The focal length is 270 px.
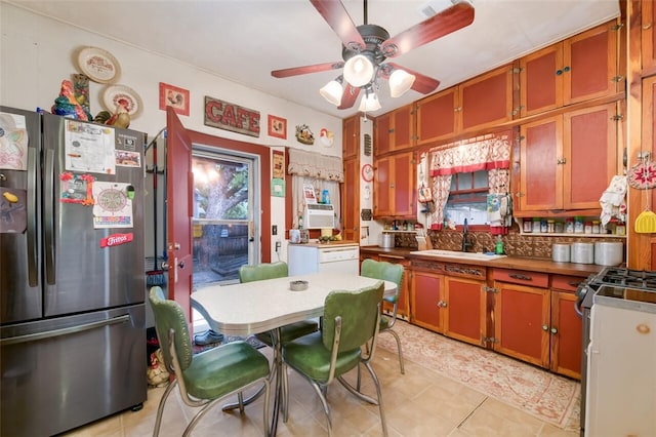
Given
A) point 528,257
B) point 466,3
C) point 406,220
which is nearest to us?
point 466,3

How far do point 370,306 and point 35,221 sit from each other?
75.9 inches

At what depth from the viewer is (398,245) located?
4.12 m

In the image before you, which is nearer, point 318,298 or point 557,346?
point 318,298

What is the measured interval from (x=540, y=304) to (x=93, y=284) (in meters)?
3.32

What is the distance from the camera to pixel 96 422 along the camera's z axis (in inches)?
67.4

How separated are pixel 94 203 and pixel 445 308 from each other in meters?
3.17

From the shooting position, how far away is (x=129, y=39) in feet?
7.87

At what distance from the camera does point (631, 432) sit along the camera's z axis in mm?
1146

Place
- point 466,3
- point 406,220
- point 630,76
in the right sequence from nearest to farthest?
point 466,3 < point 630,76 < point 406,220

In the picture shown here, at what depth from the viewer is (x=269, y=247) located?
346 cm

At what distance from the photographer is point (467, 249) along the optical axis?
3299 millimetres

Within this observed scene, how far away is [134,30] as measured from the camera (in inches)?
89.7

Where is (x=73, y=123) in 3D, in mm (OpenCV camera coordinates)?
(-1556, -579, 1640)

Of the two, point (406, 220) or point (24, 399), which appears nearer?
point (24, 399)

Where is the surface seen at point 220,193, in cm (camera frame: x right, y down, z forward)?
(-131, -31, 329)

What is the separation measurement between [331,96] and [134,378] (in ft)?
7.79

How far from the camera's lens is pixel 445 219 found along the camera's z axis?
3.52 m

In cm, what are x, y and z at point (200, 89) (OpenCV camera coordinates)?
(-137, -138, 288)

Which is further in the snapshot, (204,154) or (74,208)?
(204,154)

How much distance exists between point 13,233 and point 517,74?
13.4 feet

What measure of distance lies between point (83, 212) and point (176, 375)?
120 cm

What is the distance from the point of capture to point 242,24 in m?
2.18
